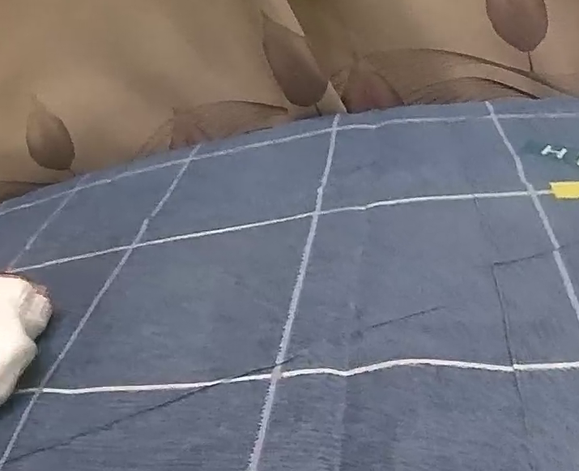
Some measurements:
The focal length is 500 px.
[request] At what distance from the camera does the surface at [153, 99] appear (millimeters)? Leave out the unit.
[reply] 446
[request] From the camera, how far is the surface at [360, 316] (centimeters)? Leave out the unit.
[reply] 20.3
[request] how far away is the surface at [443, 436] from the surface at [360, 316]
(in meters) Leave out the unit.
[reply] 0.069
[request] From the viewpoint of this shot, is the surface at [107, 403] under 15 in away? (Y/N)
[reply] Y.
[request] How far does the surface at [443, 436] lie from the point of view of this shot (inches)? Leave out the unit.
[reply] 5.7
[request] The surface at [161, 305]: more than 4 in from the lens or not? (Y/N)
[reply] Y.
